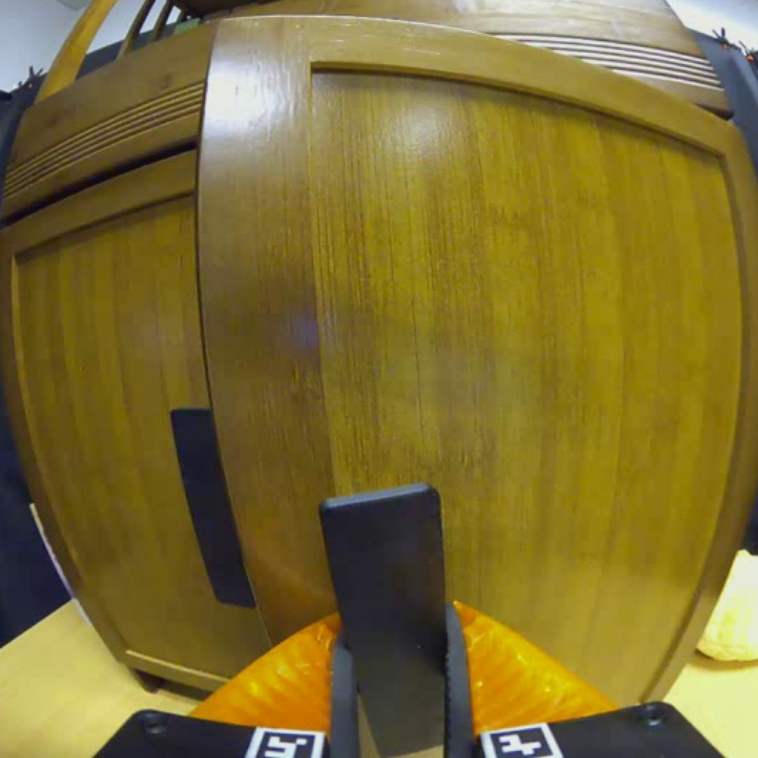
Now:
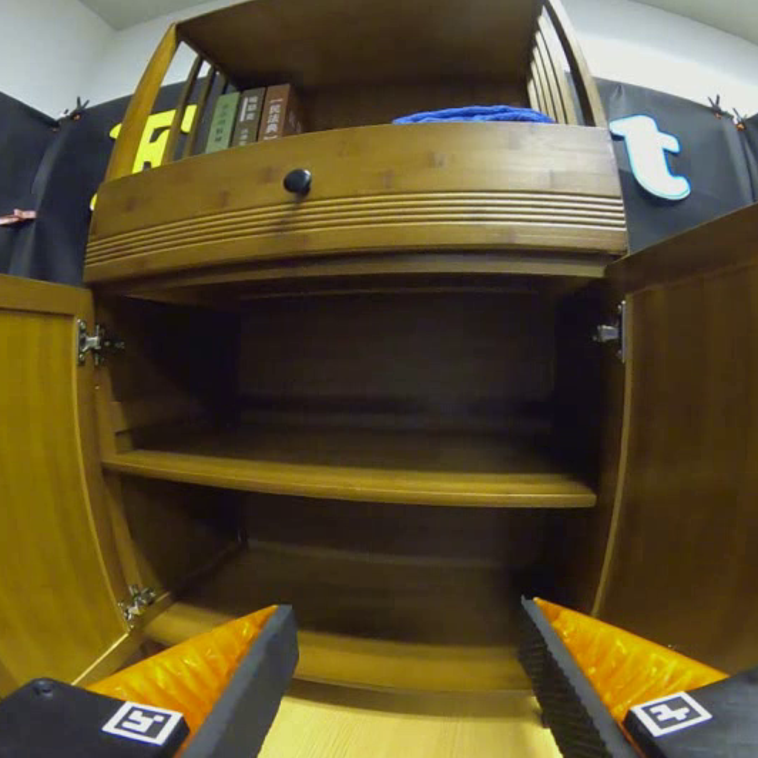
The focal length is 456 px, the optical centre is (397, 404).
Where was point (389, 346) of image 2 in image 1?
hidden
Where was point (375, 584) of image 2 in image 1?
hidden
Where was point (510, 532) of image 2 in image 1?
hidden
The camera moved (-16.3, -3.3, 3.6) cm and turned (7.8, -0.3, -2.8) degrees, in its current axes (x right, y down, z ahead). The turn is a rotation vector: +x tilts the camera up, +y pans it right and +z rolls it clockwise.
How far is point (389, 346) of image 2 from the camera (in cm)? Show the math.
In image 1: hidden, so can't triangulate
Depth ≈ 73.1 cm
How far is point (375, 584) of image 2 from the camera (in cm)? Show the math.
In image 1: hidden, so can't triangulate
Depth ≈ 71.3 cm
